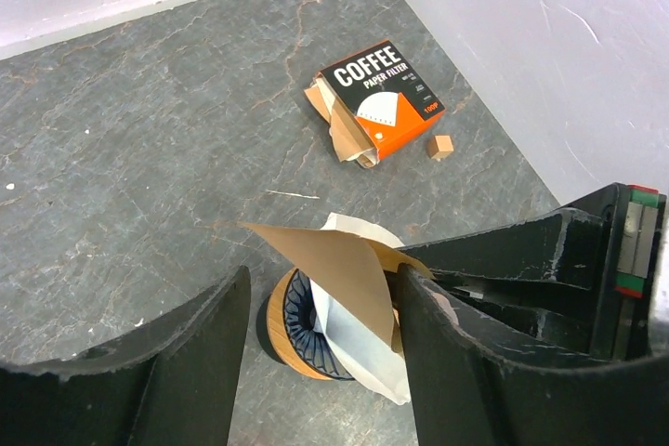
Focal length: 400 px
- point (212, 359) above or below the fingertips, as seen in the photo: below
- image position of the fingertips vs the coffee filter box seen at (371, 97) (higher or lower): lower
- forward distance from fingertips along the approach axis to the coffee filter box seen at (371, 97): 38.4 centimeters
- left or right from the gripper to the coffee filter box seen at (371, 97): right
